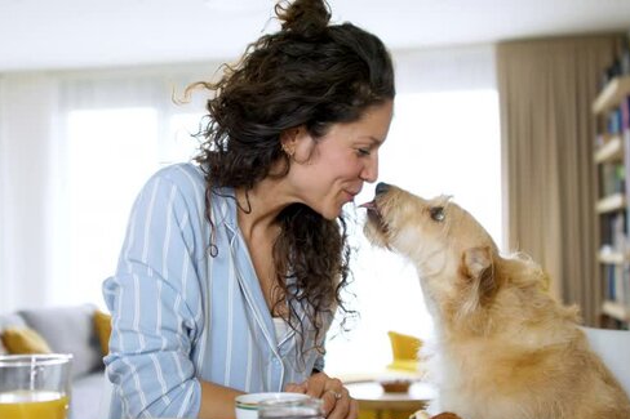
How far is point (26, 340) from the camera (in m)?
4.977
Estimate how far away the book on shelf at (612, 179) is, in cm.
627.0
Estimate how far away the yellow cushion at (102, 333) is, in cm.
641.8
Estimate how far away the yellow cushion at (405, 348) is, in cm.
572.7
